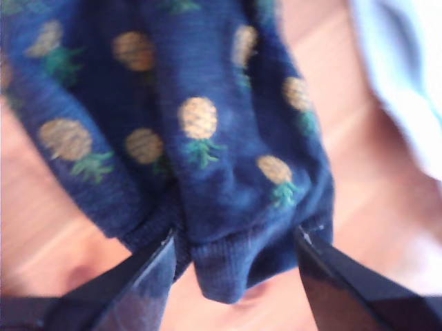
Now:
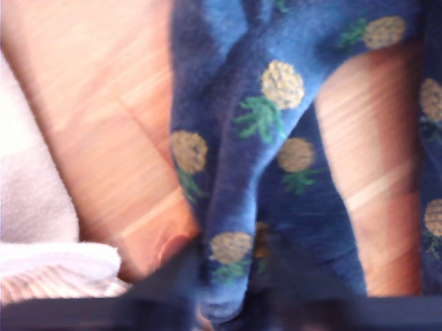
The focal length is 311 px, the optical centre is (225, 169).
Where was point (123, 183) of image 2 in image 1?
[11, 221]
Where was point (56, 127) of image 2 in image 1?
out of view
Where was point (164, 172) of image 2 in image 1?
[51, 207]
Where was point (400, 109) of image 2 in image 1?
hidden
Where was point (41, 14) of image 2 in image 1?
out of view
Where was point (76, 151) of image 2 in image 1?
out of view
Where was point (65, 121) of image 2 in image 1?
out of view
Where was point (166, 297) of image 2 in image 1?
on the gripper
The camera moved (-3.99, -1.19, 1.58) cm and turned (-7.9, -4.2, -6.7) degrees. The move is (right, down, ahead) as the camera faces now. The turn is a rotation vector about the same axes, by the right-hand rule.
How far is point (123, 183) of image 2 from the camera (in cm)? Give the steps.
Same point in image 1: (11, 221)
Lens distortion: small
Corrected for the turn = (11, 221) rotated by (7.9, 4.2, 6.7) degrees = (43, 154)
Parallax in x = 43 - 123 = -80 px
Pixels from centre = 43 - 225 = -182 px
Depth = (focal length · move right - pixels from centre · move ahead) / parallax = (311 · (-3.99) - (-182) · 1.58) / (-80) = (-1240.89 - (-287.56)) / (-80) = -953.33 / (-80) = 11.9 cm
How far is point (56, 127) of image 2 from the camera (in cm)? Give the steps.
Same point in image 1: out of view, so can't triangulate
Depth by eye ≈ 11.0 cm
